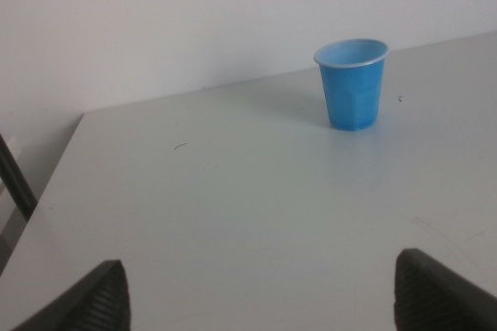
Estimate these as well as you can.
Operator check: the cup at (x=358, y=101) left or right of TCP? right
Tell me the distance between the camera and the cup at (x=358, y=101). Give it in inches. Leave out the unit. 17.3
